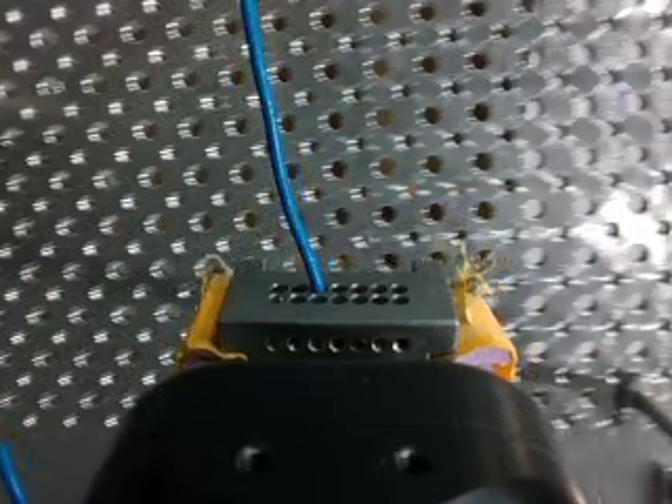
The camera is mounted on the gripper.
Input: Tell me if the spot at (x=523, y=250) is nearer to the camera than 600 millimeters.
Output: yes
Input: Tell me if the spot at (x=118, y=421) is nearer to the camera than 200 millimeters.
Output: no
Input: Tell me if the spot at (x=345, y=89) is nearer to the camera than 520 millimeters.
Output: yes
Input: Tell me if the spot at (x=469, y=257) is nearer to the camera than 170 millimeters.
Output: no
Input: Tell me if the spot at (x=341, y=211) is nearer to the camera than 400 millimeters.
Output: yes
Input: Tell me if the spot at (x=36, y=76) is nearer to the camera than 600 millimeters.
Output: yes
